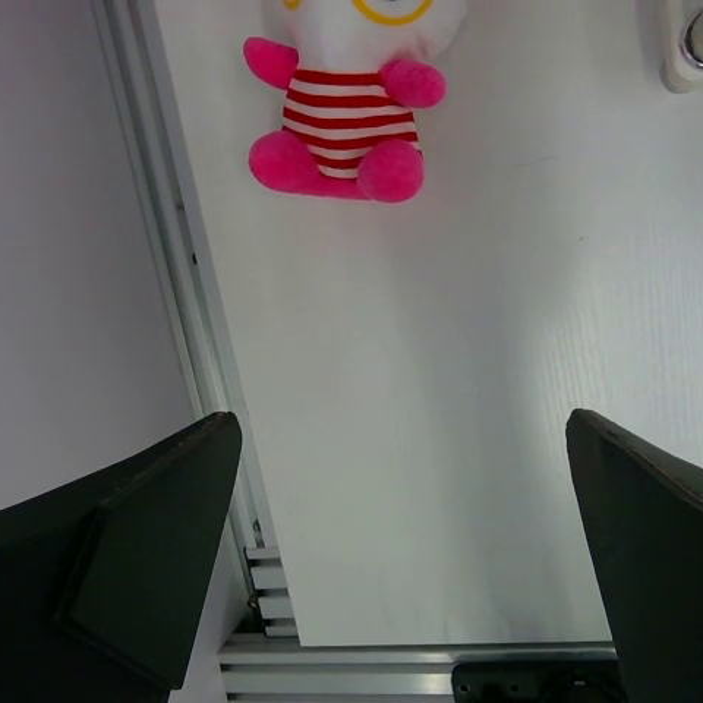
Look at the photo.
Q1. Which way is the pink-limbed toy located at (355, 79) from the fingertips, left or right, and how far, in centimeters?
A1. left: 3 centimeters

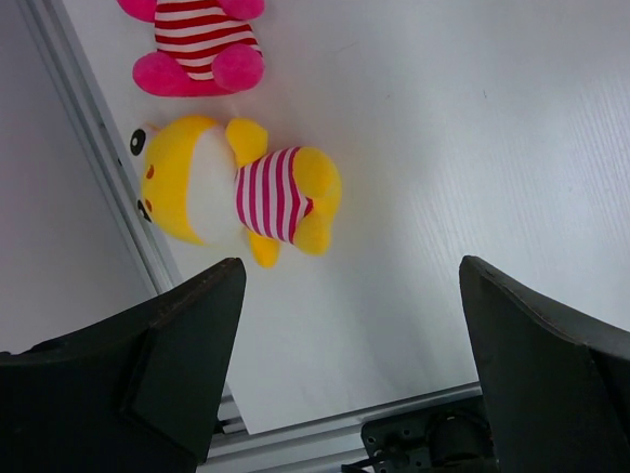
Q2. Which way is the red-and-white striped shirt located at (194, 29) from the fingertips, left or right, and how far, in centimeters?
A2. left: 12 centimeters

